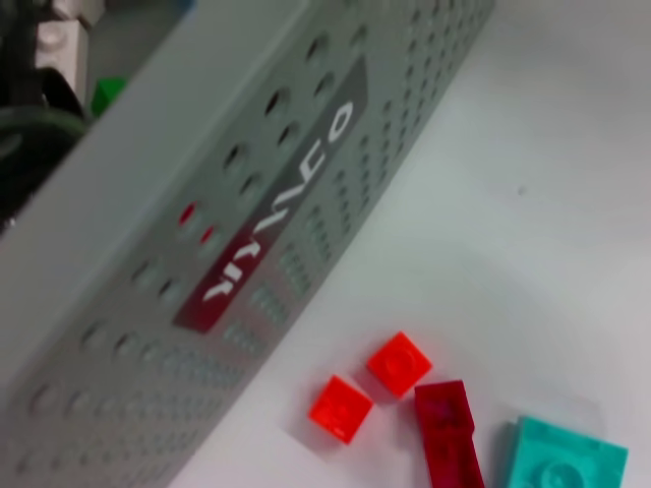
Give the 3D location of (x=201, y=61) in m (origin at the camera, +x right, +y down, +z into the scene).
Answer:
(-0.012, -0.019, 0.062)

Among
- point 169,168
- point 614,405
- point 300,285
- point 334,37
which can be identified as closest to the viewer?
point 169,168

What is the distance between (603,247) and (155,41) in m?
0.180

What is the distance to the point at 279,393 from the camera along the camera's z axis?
0.206 meters

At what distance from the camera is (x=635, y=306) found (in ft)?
0.677

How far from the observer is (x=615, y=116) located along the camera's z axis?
22.2 centimetres

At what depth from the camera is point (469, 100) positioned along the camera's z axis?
22.7 cm

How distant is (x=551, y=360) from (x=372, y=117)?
113mm

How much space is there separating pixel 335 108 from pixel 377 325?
0.367 feet

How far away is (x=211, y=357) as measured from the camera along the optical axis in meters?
0.136

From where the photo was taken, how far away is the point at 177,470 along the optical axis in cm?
18.0

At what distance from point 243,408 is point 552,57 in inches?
6.57

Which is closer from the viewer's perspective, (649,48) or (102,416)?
(102,416)

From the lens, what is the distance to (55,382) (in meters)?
0.083

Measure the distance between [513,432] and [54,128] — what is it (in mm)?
169

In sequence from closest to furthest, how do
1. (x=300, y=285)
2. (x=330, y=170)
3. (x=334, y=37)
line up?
(x=334, y=37) → (x=330, y=170) → (x=300, y=285)

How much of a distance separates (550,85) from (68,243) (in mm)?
208

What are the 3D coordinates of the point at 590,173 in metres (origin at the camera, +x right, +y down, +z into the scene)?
(0.095, -0.026, 0.218)

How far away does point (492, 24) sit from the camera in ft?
0.764

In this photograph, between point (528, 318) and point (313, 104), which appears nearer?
point (313, 104)

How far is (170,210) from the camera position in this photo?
0.082 m

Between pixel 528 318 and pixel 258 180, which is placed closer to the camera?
pixel 258 180

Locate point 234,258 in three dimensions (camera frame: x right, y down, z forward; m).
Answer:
(-0.015, 0.002, 0.111)
